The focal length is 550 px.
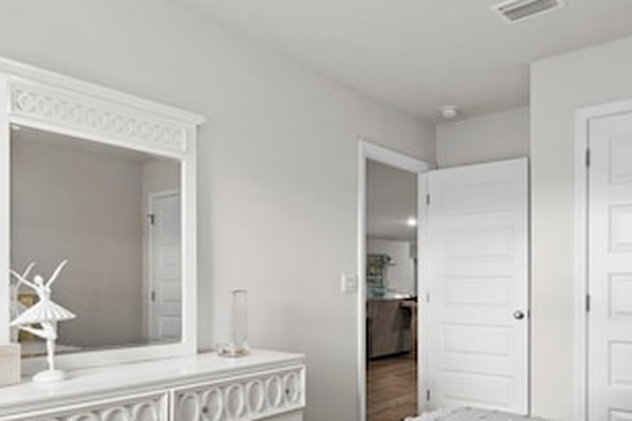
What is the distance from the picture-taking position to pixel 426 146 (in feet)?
14.6

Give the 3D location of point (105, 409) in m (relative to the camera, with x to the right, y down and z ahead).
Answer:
(-0.68, 0.67, 1.88)

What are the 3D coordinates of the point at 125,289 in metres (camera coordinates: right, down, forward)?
(-0.80, 0.36, 2.49)

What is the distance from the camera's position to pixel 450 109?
4.12 metres

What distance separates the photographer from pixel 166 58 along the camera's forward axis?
2.79m

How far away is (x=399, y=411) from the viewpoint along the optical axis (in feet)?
15.4

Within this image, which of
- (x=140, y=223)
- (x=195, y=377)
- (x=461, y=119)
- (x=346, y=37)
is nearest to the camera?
(x=195, y=377)

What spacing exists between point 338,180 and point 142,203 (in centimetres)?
138

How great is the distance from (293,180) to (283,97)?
475 millimetres

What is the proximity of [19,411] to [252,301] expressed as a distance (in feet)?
4.63

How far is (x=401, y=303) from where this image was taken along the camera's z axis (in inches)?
342

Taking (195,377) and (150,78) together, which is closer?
(195,377)

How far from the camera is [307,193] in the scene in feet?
11.2

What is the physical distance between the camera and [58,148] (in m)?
2.37

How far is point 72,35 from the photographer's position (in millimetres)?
2499

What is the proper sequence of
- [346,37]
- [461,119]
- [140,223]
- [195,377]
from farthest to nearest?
[461,119] > [346,37] > [140,223] > [195,377]

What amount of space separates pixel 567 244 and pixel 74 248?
2479mm

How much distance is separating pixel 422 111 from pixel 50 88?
2.64m

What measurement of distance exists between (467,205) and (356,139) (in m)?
1.01

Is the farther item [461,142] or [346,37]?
[461,142]

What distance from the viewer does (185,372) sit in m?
2.12

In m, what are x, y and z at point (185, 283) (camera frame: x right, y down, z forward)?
(-0.58, 0.35, 2.64)

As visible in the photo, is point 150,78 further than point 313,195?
No
